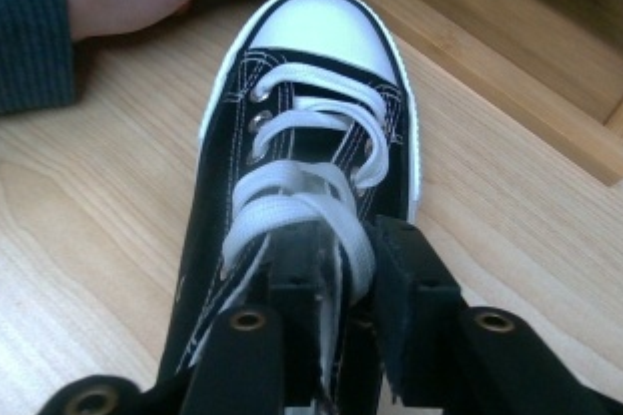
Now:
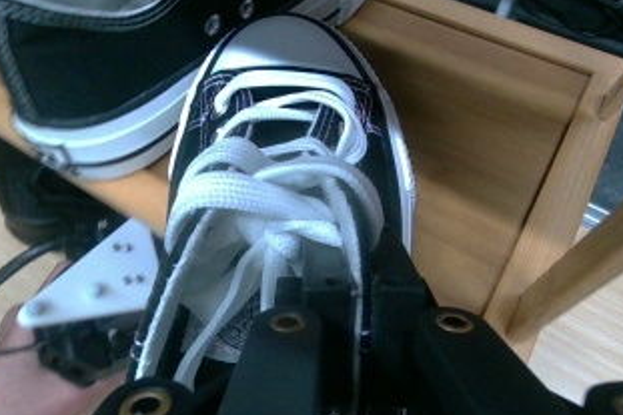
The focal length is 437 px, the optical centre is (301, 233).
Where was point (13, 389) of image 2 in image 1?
out of view
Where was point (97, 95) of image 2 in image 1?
out of view
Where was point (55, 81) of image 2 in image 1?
out of view
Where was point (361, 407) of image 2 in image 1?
moved
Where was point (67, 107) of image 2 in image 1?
out of view
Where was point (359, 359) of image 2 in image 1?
moved
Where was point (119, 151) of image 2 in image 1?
out of view
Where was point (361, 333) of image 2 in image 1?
moved
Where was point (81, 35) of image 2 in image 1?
out of view
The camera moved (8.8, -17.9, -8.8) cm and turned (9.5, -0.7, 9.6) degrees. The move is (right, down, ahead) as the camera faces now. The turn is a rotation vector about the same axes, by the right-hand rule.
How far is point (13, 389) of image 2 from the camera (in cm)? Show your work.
In image 1: out of view, so can't triangulate
Depth ≈ 26.6 cm
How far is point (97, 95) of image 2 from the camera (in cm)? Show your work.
In image 1: out of view, so can't triangulate
Depth ≈ 16.8 cm
